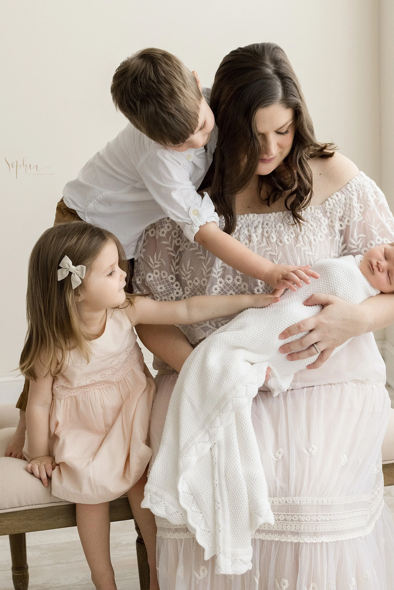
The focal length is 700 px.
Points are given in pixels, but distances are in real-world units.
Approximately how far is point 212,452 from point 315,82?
234 cm

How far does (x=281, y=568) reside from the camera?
1.38 meters

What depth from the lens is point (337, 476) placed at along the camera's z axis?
142cm

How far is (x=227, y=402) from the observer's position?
4.59 feet

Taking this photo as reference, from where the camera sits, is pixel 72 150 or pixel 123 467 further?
pixel 72 150

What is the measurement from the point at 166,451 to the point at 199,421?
92 mm

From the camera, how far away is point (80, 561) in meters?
2.18

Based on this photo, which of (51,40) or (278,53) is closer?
(278,53)

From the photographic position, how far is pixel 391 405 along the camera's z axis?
10.3 feet

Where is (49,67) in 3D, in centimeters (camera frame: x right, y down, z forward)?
(-65, -100, 303)

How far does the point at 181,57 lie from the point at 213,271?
1795 mm

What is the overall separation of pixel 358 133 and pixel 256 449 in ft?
7.64

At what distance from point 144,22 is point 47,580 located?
2.28 m

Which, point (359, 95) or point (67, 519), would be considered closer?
point (67, 519)

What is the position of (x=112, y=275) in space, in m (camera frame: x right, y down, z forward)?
(-0.18, -0.04, 1.52)

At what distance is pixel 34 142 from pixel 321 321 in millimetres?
2004

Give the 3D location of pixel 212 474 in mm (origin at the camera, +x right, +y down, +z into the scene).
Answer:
(31, 351, 1382)

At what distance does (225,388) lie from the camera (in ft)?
4.62

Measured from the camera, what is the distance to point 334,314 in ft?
4.99

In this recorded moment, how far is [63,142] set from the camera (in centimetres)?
311

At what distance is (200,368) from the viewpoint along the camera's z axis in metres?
1.45
